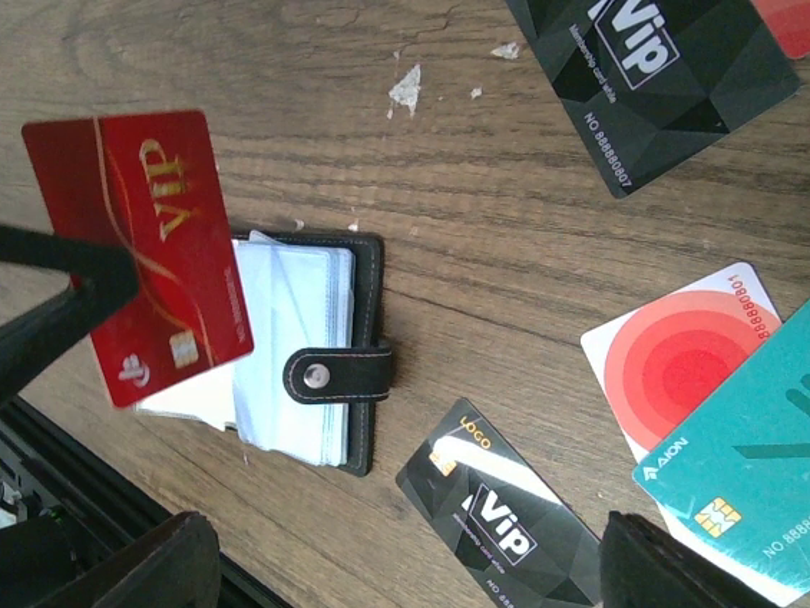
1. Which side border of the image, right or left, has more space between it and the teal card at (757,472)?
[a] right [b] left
b
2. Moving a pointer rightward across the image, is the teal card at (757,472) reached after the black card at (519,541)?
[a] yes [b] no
a
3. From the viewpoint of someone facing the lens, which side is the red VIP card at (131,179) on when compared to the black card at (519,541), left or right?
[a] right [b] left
a
